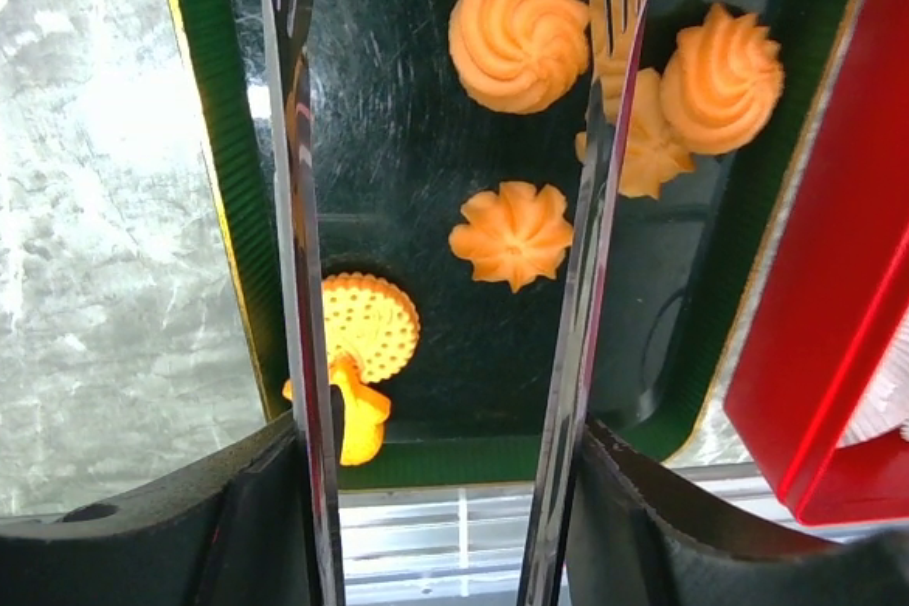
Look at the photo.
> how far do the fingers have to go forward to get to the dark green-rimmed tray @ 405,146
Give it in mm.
Roughly 92 mm.
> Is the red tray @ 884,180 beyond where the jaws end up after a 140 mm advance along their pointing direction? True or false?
False.
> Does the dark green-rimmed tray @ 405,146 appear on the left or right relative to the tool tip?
Left.
